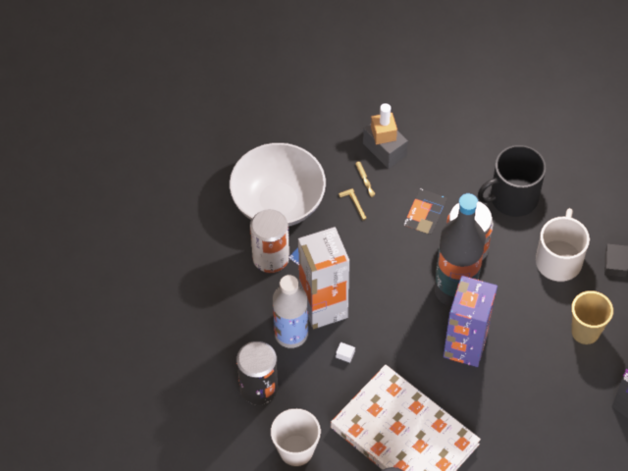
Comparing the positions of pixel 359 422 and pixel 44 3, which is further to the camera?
pixel 44 3

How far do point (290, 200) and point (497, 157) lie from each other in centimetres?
39.1

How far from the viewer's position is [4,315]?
282.2 centimetres

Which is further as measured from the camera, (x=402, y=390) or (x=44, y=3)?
(x=44, y=3)

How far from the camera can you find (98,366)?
109.05 inches

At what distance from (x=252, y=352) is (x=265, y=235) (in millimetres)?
227

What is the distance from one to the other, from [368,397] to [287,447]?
163 mm

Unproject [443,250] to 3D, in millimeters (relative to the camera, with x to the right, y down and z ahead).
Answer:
(220, 26, 2690)

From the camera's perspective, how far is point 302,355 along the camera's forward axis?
2778mm

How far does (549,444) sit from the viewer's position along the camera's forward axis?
2.690m

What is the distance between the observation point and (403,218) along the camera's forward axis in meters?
2.918

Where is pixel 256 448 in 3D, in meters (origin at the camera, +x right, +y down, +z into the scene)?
(-0.098, 0.364, 2.690)

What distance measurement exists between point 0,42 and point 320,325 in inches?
35.21

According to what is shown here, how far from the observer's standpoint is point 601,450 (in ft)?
8.808

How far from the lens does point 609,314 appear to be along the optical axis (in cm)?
272.7

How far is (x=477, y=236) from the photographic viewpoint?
2651mm

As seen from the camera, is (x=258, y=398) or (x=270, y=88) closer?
(x=258, y=398)

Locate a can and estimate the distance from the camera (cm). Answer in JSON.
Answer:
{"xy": [257, 373], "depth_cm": 262.7}

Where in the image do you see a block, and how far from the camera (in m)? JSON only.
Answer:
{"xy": [616, 260], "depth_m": 2.842}
